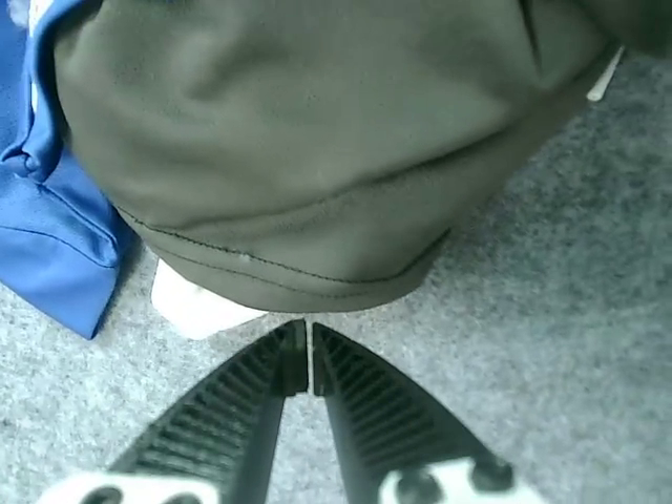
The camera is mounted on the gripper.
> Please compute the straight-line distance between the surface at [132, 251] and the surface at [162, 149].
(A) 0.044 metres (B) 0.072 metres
(B) 0.072 metres
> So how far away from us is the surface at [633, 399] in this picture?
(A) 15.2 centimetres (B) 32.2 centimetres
(A) 15.2 centimetres
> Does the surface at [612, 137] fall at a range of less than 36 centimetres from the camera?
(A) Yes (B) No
(A) Yes
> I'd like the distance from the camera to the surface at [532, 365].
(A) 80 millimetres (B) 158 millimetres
(B) 158 millimetres
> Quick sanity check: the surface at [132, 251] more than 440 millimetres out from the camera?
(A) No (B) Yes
(A) No
